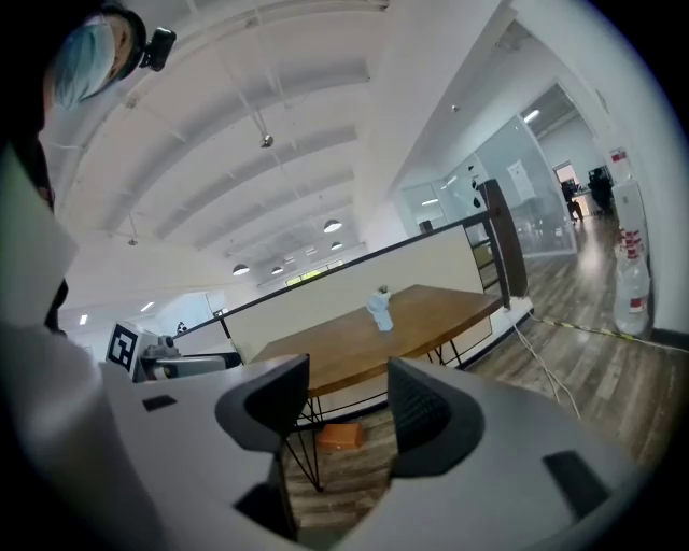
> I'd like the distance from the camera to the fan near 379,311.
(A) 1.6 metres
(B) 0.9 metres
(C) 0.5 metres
C
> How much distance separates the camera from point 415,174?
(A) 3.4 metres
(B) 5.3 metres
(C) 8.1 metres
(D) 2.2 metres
A
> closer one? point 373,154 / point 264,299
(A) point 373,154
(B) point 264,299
B
